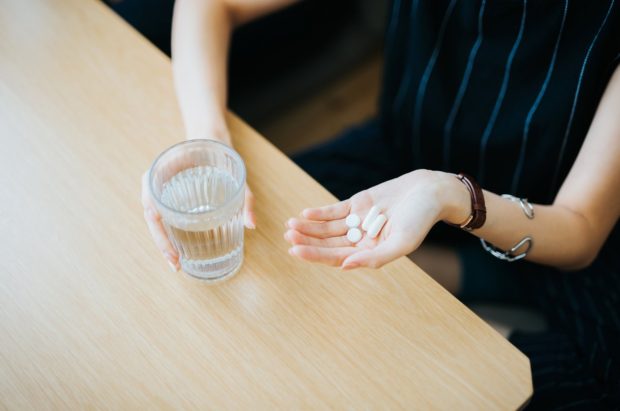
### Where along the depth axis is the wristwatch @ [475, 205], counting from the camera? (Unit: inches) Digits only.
23.1

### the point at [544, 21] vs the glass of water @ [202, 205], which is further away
point at [544, 21]

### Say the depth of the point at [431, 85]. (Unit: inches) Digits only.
29.8

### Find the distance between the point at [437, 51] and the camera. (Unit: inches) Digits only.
29.1

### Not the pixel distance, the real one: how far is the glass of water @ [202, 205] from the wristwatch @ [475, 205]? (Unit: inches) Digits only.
10.0

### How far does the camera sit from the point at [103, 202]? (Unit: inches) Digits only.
23.4

